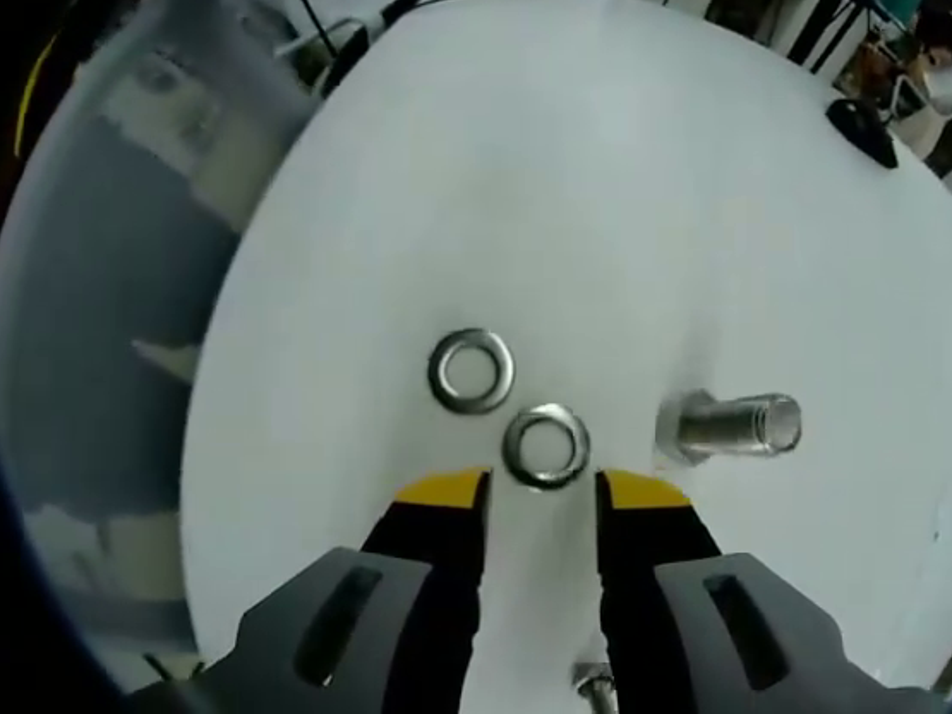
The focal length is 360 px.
(1) Not the length, the width: how wide is the small washer @ (558, 416)? Use a full sentence.
Solution: For the small washer @ (558, 416), the width is 3.4 centimetres.
(2) How far is the small washer @ (558, 416) from where the picture was taken? Use a full sentence.
Solution: The camera sees the small washer @ (558, 416) at a depth of 14.1 centimetres.
